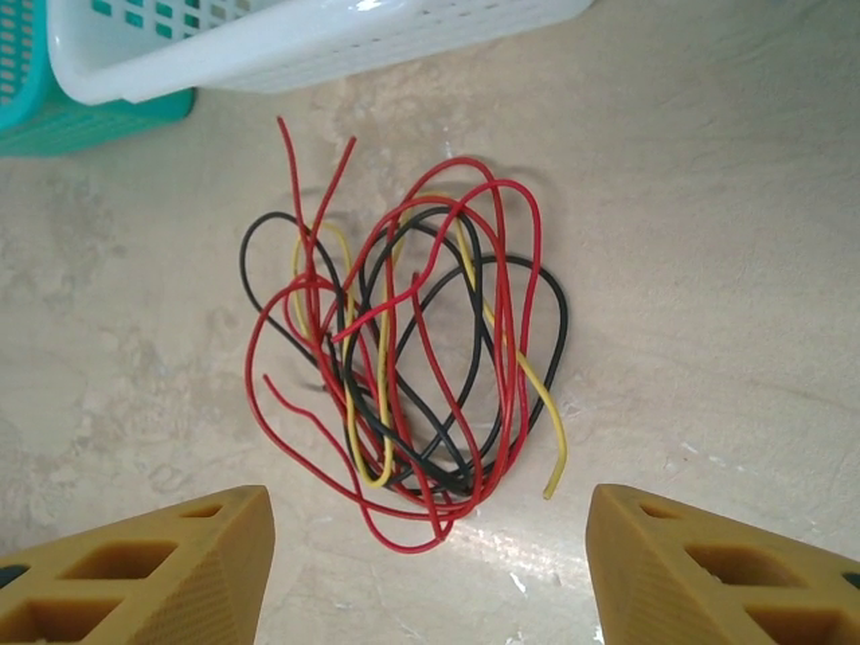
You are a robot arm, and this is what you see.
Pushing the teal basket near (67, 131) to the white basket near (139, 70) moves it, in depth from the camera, closer
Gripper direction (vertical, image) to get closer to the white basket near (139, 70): up.
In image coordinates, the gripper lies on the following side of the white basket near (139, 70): right.
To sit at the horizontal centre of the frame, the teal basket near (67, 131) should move right.
